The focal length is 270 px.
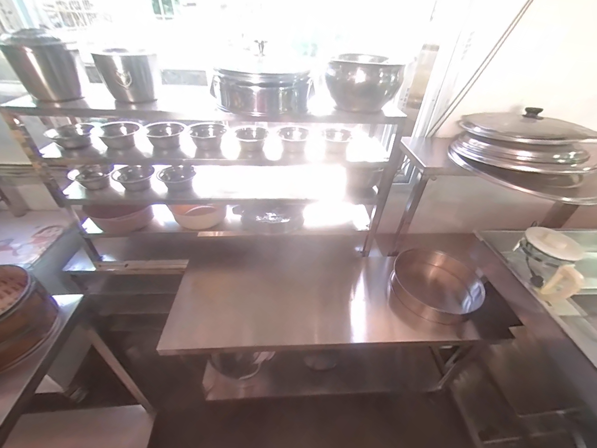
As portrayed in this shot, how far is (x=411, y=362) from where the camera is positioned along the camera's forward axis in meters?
1.525

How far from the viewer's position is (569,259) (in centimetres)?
85.6

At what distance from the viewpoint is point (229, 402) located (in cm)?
131.9

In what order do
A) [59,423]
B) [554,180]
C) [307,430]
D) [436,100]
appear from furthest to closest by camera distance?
1. [59,423]
2. [307,430]
3. [436,100]
4. [554,180]

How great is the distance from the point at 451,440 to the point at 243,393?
40.26 inches

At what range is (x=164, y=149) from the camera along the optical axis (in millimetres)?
996

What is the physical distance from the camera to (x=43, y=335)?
2.193 feet

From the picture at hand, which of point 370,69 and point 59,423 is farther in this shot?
point 59,423

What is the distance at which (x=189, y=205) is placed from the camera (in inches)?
44.04

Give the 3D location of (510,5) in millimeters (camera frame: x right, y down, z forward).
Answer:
(746, -768, 953)

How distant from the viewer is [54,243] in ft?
4.170

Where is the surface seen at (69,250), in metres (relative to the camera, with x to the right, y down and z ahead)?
(-1.097, 0.125, 1.298)

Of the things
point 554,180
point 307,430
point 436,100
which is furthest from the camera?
point 307,430

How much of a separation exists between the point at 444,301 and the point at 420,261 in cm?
27.1

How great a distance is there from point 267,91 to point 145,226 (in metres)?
0.780

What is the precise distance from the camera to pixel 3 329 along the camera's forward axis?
60.0 centimetres

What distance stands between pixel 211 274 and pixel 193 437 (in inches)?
30.38

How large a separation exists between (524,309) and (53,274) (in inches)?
81.74

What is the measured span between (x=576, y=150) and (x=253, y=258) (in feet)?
4.173

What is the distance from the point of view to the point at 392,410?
1.357 metres

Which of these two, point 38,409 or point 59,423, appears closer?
point 38,409

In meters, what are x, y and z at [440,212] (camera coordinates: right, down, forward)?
(0.856, -0.072, 1.636)

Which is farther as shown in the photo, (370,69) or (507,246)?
(507,246)
